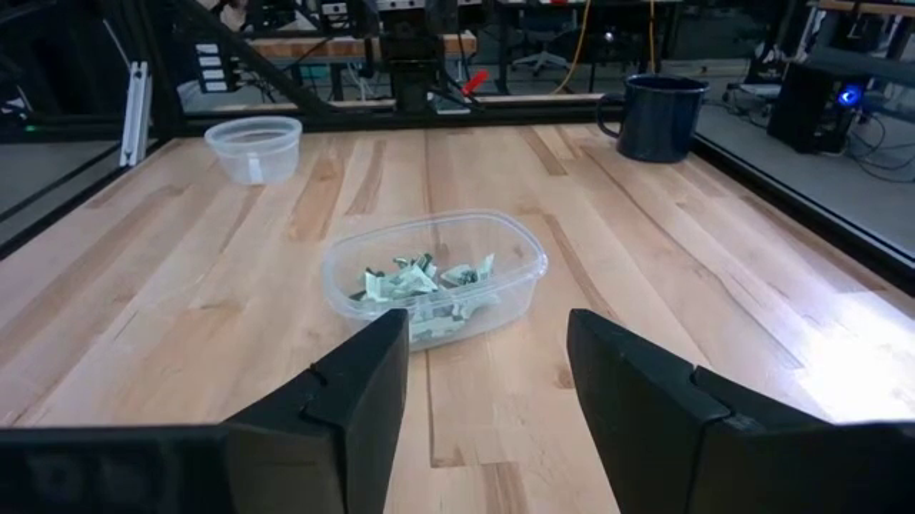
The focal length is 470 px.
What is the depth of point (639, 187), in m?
0.512
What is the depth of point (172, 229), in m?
0.441
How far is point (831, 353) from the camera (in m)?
0.295
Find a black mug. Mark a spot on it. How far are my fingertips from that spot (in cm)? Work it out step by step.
Where the fingertips would meet: pixel (501, 333), depth ≈ 10.9 cm
Black mug: pixel (662, 100), depth ≈ 54.4 cm
Ahead = object depth - fingertip depth = 54.4 - 10.9 = 43.5 cm
Right of the fingertips ≈ 23.3 cm
Down from the fingertips ≈ -20.0 cm
Total distance = sqrt(ahead^2 + right^2 + down^2) = sqrt(43.5^2 + 23.3^2 + (-20.0)^2) = 53.2 cm
